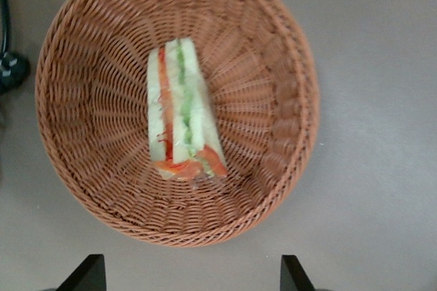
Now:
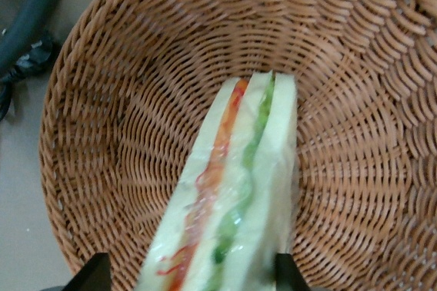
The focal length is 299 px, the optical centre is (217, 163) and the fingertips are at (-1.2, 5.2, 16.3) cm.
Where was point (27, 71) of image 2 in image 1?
[9, 84]
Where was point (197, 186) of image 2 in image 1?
[160, 102]
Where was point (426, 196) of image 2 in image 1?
[281, 88]
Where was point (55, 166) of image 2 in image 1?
[53, 138]
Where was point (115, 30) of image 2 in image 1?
[72, 37]
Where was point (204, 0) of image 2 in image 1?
[123, 5]
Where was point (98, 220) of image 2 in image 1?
[93, 171]
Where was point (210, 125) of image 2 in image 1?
[152, 74]
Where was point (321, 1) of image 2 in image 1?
out of view
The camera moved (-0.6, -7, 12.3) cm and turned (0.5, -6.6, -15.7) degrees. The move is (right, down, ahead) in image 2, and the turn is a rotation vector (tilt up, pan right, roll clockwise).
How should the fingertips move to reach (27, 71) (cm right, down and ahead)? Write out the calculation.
In image 1: (9, 84)
Lens distortion: small
Without the rotation = (9, 84) rotated by (-0.5, 6.6, 15.7) degrees = (83, 46)
Disparity in x = 83 − 27 = 56 px
Pixels from centre = 83 − 217 = -134 px
Depth = (focal length × move right − pixels from centre × move ahead) ÷ disparity = (299 × (-0.6) − (-134) × 12.3) ÷ 56 = (-179.4 − (-1648.2)) ÷ 56 = 1468.8 ÷ 56 = 26.2 cm
Right of the camera ≈ -16.8 cm
Down from the camera ≈ -8.2 cm
From the fingertips = (right, down, depth) − fingertips = (-16.8, -8.2, 26.2) − (-1.2, 5.2, 16.3) = (-15.6, -13.4, 9.9) cm
Between the fingers? no
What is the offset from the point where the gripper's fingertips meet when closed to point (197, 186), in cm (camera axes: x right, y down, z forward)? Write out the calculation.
In image 1: (160, 102)
Lens distortion: small
Without the rotation = (160, 102) rotated by (-0.5, 6.6, 15.7) degrees = (213, 97)
Disparity in y = 97 − 186 = -89 px
Pixels from centre = 97 − 163 = -66 px
Depth = (focal length × move down − pixels from centre × move ahead) ÷ disparity = (299 × (-7) − (-66) × 12.3) ÷ (-89) = (-2093 − (-811.8)) ÷ (-89) = -1281.2 ÷ (-89) = 14.4 cm
Right of the camera = (x − centre x) × depth ÷ focal length = (197 − 217) × 14.4 ÷ 299 = -1.0 cm
Down from the camera = (y − centre y) × depth ÷ focal length = (186 − 163) × 14.4 ÷ 299 = 1.1 cm
From the fingertips = (right, down, depth) − fingertips = (-1.0, 1.1, 14.4) − (-1.2, 5.2, 16.3) = (0.2, -4.1, -1.9) cm
Between the fingers? no
